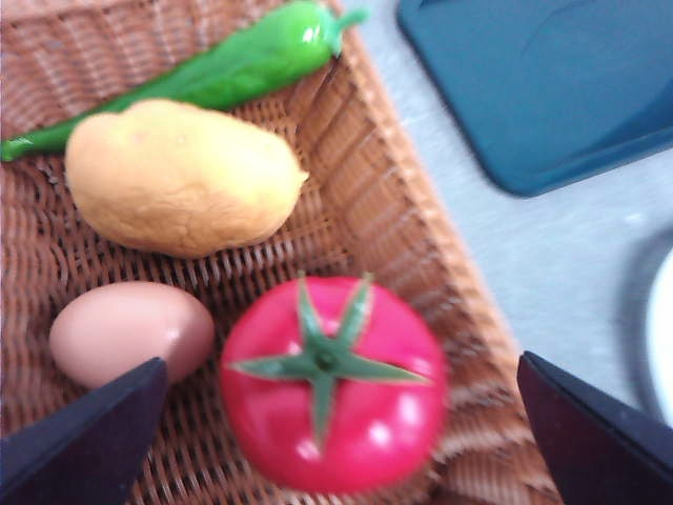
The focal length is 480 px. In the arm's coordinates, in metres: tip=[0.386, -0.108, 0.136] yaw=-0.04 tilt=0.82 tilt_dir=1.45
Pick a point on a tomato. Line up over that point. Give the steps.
Tomato: at (334, 384)
Where the gripper would land: (339, 390)
Error right in the picture ≈ -0.001 m
Error up in the picture ≈ 0.002 m
Picture right, in the arm's axes = (cos(yaw), sin(yaw)) = (cos(-0.04), sin(-0.04)) = (0.999, -0.040)
Picture up, in the arm's axes = (-sin(yaw), cos(yaw)) = (0.040, 0.999)
Move = error right * picture right + error up * picture up = -0.001 * (0.999, -0.040) + 0.002 * (0.040, 0.999) = (-0.001, 0.002) m
New position = tip + move = (0.386, -0.108) + (-0.001, 0.002) = (0.385, -0.106) m
Length of the move = sqrt((-0.001)^2 + 0.002^2) = 0.002 m
Lined up before the move (within 0.02 m)? 0.002 < 0.02, so yes
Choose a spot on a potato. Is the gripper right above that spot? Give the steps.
Potato: at (180, 176)
Where the gripper would land: (339, 390)
Error right in the picture ≈ -0.061 m
Error up in the picture ≈ 0.082 m
Picture right, in the arm's axes = (cos(yaw), sin(yaw)) = (cos(-0.04), sin(-0.04)) = (0.999, -0.040)
Picture up, in the arm's axes = (-sin(yaw), cos(yaw)) = (0.040, 0.999)
Move = error right * picture right + error up * picture up = -0.061 * (0.999, -0.040) + 0.082 * (0.040, 0.999) = (-0.058, 0.084) m
New position = tip + move = (0.386, -0.108) + (-0.058, 0.084) = (0.328, -0.024) m
Length of the move = sqrt((-0.058)^2 + 0.084^2) = 0.102 m
Lined up (within 0.02 m)? 0.102 >= 0.02, so no
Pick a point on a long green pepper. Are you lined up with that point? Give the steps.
Long green pepper: at (200, 75)
Where the gripper would land: (339, 390)
Error right in the picture ≈ -0.065 m
Error up in the picture ≈ 0.151 m
Picture right, in the arm's axes = (cos(yaw), sin(yaw)) = (cos(-0.04), sin(-0.04)) = (0.999, -0.040)
Picture up, in the arm's axes = (-sin(yaw), cos(yaw)) = (0.040, 0.999)
Move = error right * picture right + error up * picture up = -0.065 * (0.999, -0.040) + 0.151 * (0.040, 0.999) = (-0.059, 0.153) m
New position = tip + move = (0.386, -0.108) + (-0.059, 0.153) = (0.327, 0.045) m
Length of the move = sqrt((-0.059)^2 + 0.153^2) = 0.164 m
Lined up (within 0.02 m)? 0.164 >= 0.02, so no
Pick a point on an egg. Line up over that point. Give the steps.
Egg: at (128, 330)
Where the gripper would land: (339, 390)
Error right in the picture ≈ -0.077 m
Error up in the picture ≈ 0.026 m
Picture right, in the arm's axes = (cos(yaw), sin(yaw)) = (cos(-0.04), sin(-0.04)) = (0.999, -0.040)
Picture up, in the arm's axes = (-sin(yaw), cos(yaw)) = (0.040, 0.999)
Move = error right * picture right + error up * picture up = -0.077 * (0.999, -0.040) + 0.026 * (0.040, 0.999) = (-0.076, 0.029) m
New position = tip + move = (0.386, -0.108) + (-0.076, 0.029) = (0.310, -0.079) m
Length of the move = sqrt((-0.076)^2 + 0.029^2) = 0.081 m
Lined up before the move (within 0.02 m)? 0.081 >= 0.02, so no
